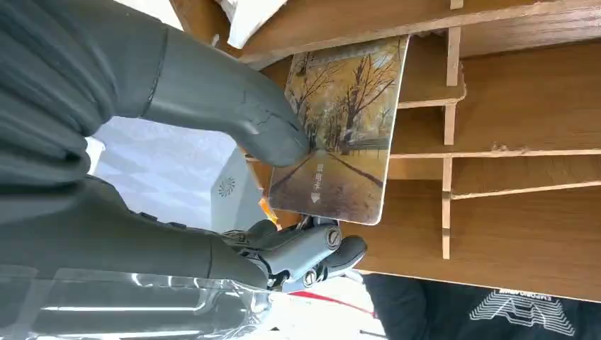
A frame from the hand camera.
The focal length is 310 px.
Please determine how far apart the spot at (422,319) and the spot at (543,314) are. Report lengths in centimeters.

26.7 centimeters

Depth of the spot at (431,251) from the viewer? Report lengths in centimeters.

20.5 centimeters

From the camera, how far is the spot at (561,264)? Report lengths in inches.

6.9 inches

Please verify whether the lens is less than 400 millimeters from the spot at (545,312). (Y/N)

N

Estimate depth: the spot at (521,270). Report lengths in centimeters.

18.1 centimeters

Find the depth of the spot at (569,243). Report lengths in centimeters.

17.8 centimeters

